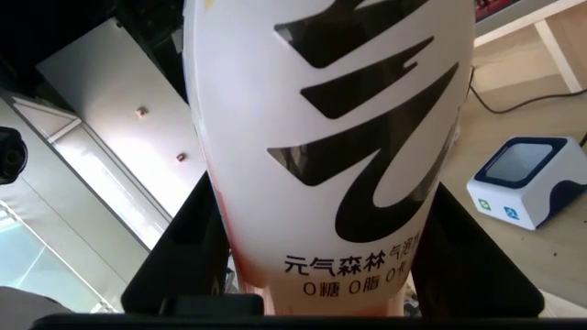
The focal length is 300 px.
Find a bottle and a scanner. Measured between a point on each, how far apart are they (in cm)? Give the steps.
Bottle: pixel (320, 109), depth ≈ 5.4 cm
Scanner: pixel (526, 194), depth ≈ 33.5 cm
Gap across the image ≈ 26.2 cm
Depth gap = 33.5 - 5.4 = 28.1 cm
Straight-line distance = √(gap across the image² + depth gap²) = √(26.2² + 28.1²) = 38.4 cm
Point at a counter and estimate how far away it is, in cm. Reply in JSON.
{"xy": [550, 128], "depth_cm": 52.3}
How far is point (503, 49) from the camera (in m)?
0.662
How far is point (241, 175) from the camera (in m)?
0.064
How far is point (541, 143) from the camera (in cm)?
37.4
